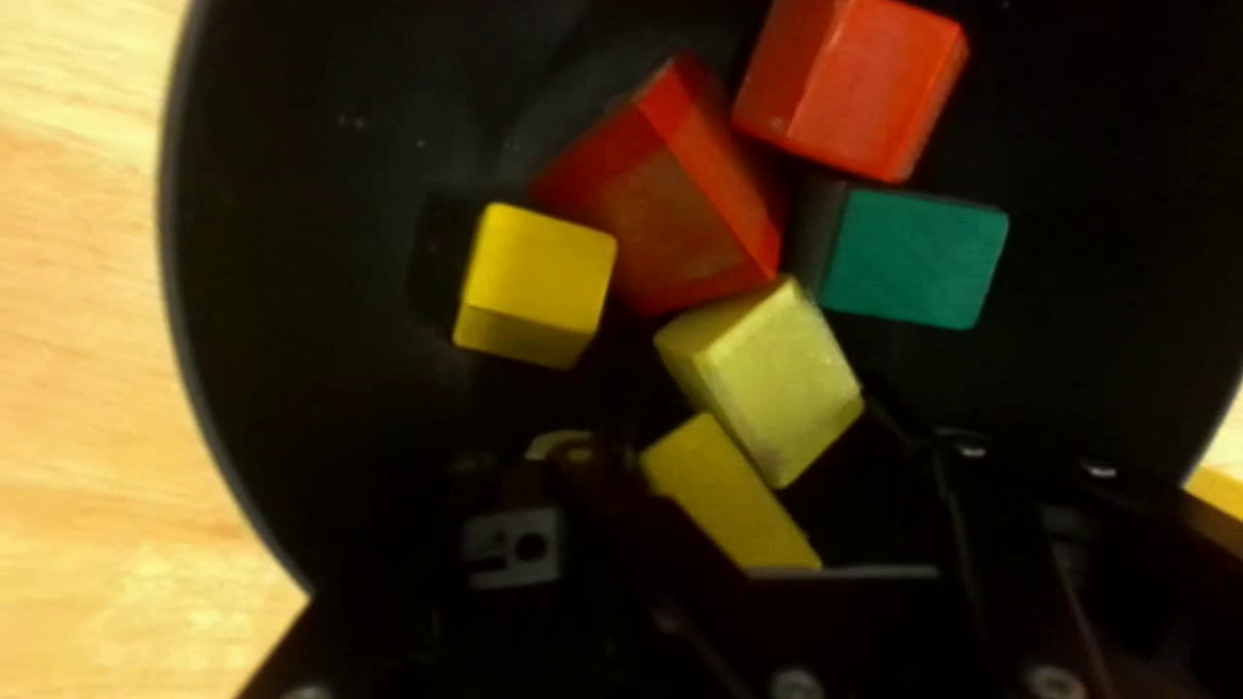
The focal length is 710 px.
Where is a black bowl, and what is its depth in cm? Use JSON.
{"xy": [360, 110], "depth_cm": 12.2}
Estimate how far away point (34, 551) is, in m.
0.160
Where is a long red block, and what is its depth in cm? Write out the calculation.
Position in the image: (657, 181)
Endpoints: (606, 118), (753, 287)
Size in pixels = sqrt((753 - 606)^2 + (287 - 118)^2) = 224 px
Actual size: about 3.9 cm
Distance from the camera = focal length * actual size / size in pixels = 710 * 3.9 / 224 = 12.4 cm
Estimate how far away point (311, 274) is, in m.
0.123
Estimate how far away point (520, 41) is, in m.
0.140
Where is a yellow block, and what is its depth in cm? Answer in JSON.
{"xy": [541, 258], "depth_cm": 12.4}
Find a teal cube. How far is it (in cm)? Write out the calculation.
Position in the image: (917, 244)
Endpoints: (792, 238), (993, 271)
Size in pixels = sqrt((993 - 792)^2 + (271 - 238)^2) = 204 px
Actual size: about 3.3 cm
Distance from the camera = focal length * actual size / size in pixels = 710 * 3.3 / 204 = 11.5 cm
